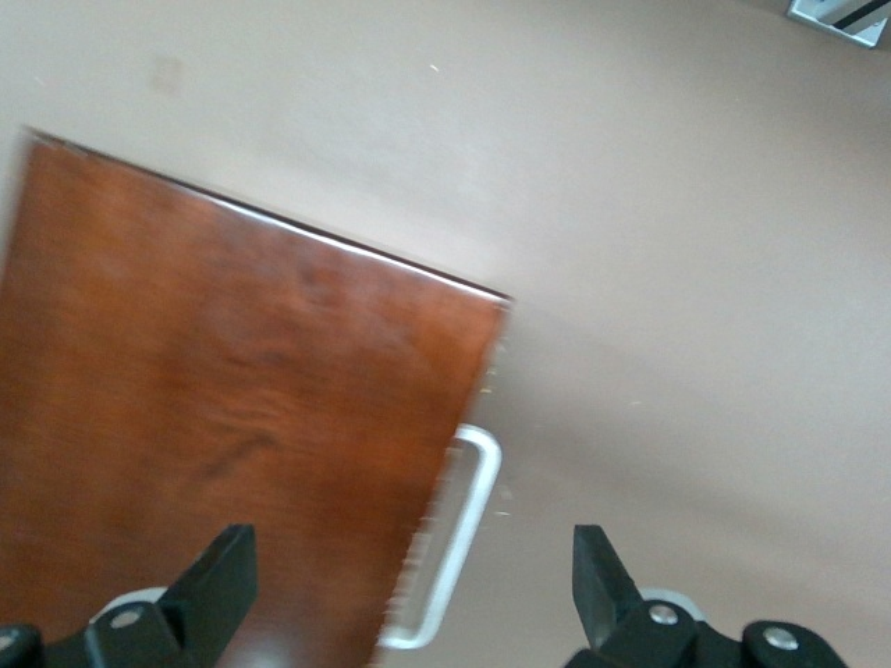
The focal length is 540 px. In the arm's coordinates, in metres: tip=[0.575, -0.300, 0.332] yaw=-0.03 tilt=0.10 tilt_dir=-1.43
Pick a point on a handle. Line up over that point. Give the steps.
Handle: at (453, 557)
Where the gripper would land: (426, 412)
Offset right in the picture ≈ 0.015 m
Offset up in the picture ≈ -0.215 m
Picture right, in the arm's axes = (cos(yaw), sin(yaw)) = (cos(-0.03), sin(-0.03)) = (1.000, -0.030)
Picture up, in the arm's axes = (-sin(yaw), cos(yaw)) = (0.030, 1.000)
Move = offset right · picture right + offset up · picture up = 0.015 · (1.000, -0.030) + (-0.215) · (0.030, 1.000) = (0.009, -0.215) m
New position = tip + move = (0.575, -0.300) + (0.009, -0.215) = (0.584, -0.515) m
Length of the move = √(0.009² + (-0.215)²) = 0.215 m
Lined up before moving (within 0.02 m)? 0.215 ≥ 0.02, so no
